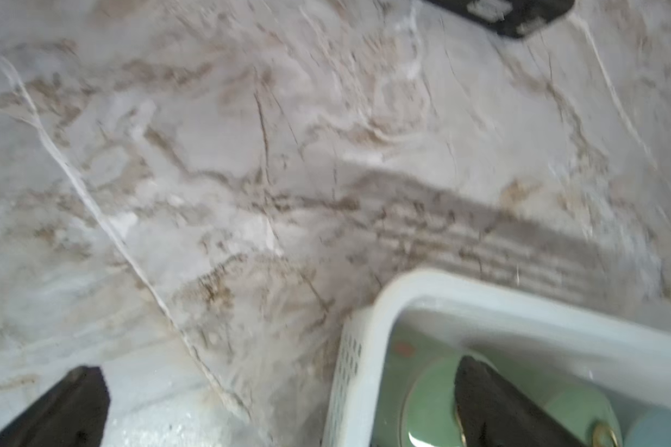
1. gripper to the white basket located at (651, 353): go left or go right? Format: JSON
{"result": "right"}
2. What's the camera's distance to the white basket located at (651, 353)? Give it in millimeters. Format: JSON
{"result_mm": 248}
